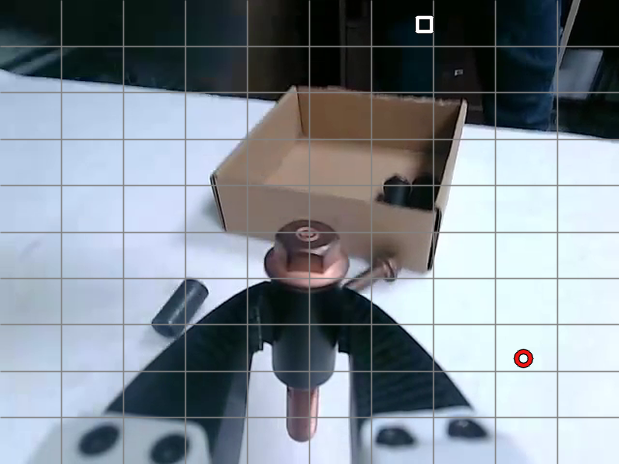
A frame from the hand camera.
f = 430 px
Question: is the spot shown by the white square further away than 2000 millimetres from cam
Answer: No.

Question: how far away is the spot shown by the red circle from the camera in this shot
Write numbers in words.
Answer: Two hundred twenty-nine millimetres.

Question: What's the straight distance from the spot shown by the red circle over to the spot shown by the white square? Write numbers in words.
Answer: Eight hundred forty-five millimetres.

